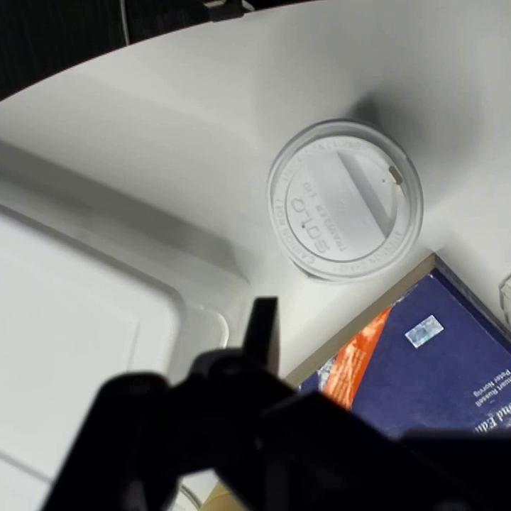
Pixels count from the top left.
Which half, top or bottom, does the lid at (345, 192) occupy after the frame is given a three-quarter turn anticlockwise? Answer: bottom
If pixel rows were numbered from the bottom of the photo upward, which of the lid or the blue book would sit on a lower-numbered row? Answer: the blue book
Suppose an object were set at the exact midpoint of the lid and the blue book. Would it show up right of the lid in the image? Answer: yes
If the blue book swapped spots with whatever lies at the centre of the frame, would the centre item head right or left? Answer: right
